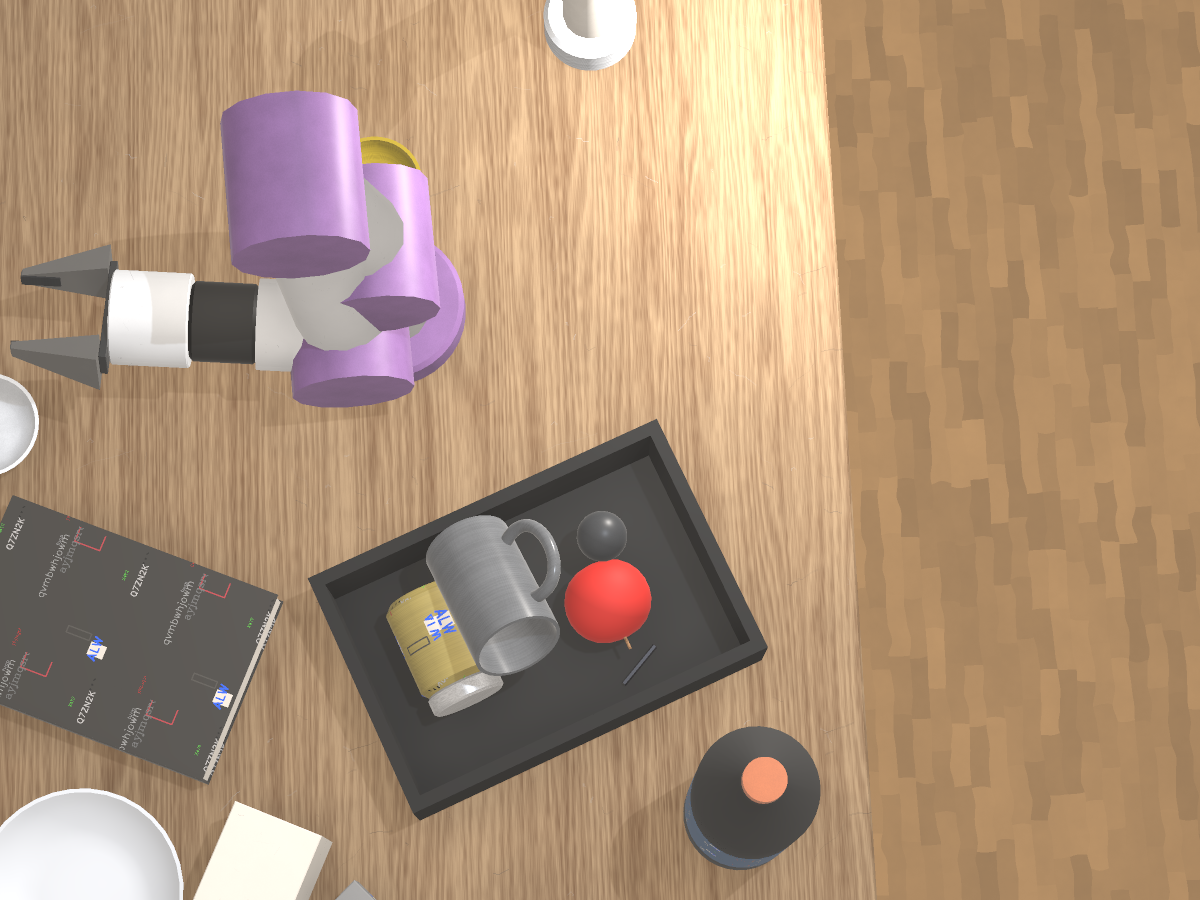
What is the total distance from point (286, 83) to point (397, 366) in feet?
1.053

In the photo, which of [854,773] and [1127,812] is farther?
[1127,812]

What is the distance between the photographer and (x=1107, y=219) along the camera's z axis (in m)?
2.856

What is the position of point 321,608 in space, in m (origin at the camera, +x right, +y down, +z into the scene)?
(-0.216, 0.123, 1.888)

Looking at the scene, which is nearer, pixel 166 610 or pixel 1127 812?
pixel 166 610

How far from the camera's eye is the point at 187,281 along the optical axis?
1888mm

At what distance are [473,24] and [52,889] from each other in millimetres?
793

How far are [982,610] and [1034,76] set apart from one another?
2.118 feet

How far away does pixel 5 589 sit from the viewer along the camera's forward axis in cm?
193.2

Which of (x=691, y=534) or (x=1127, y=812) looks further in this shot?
(x=1127, y=812)

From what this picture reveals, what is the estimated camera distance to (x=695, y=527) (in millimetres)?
1902

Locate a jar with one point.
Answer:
[438,652]

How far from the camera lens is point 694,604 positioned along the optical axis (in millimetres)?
1962

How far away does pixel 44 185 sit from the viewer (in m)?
2.042

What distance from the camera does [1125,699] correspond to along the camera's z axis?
8.963ft

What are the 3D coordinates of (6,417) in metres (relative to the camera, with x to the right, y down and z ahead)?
(-0.485, -0.027, 1.994)

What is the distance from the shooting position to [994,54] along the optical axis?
2.901m

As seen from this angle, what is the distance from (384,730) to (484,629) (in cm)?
12.3
